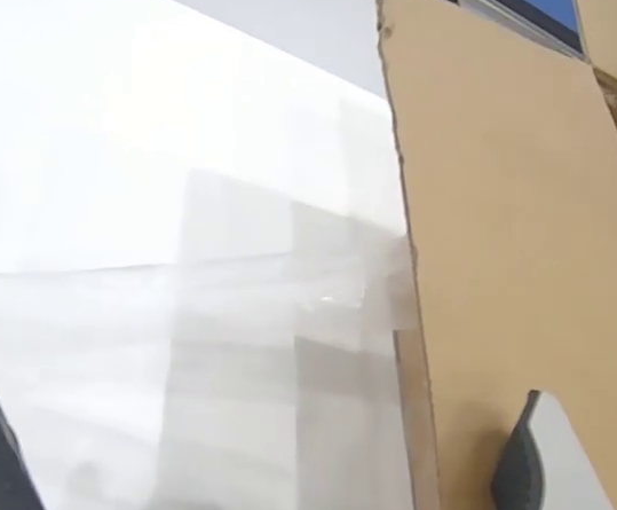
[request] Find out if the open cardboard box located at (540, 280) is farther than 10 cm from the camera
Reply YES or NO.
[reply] YES.
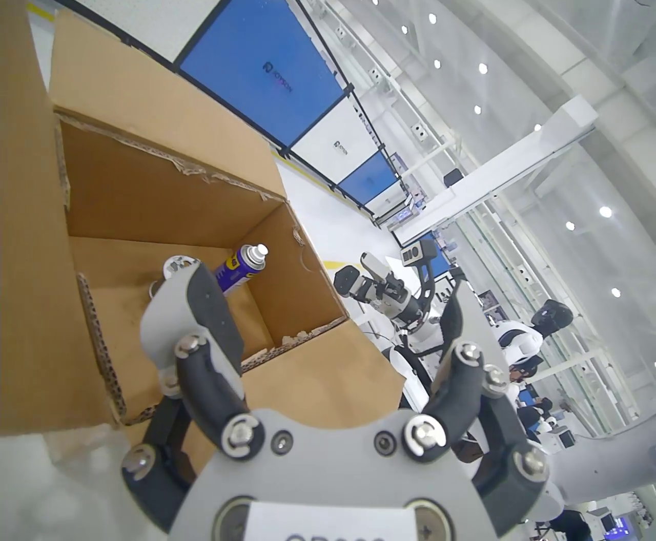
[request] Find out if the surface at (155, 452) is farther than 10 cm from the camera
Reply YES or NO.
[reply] NO.
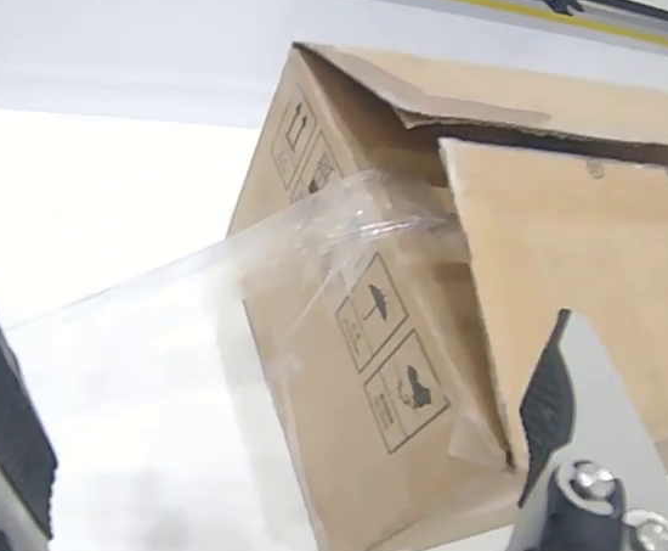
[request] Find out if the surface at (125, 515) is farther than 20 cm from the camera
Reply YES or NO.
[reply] YES.
